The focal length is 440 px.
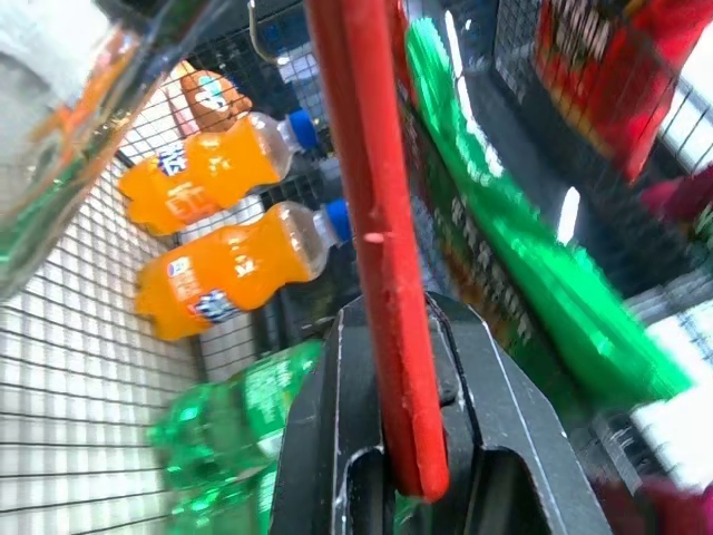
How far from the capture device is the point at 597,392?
4.55 inches

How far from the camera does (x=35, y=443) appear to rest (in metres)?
0.19

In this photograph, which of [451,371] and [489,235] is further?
[489,235]

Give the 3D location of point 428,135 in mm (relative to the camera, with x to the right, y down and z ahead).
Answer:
(25, -45, 149)

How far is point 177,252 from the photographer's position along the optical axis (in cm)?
29.6

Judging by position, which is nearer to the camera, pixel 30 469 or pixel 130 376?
pixel 30 469

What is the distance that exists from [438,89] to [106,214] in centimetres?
26.6

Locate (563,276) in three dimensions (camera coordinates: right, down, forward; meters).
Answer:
(0.054, 0.002, 0.114)

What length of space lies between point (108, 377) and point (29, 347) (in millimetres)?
52

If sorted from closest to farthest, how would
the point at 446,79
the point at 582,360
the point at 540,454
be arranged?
1. the point at 540,454
2. the point at 582,360
3. the point at 446,79

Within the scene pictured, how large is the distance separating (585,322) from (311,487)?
0.09 m

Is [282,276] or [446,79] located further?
[282,276]

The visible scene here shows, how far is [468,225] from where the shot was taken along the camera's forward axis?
0.471ft

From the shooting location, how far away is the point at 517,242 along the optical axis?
0.404 ft

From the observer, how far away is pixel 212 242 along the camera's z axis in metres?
0.29

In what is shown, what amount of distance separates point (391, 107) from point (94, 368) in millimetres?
257

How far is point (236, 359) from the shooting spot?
372 millimetres

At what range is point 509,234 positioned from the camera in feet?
0.41

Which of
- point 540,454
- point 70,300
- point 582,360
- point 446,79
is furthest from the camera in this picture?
point 70,300

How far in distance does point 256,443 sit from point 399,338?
216mm

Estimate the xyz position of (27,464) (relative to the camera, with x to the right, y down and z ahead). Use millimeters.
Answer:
(-137, 83, 184)

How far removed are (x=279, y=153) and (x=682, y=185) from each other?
0.888ft

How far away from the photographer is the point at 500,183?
132 mm
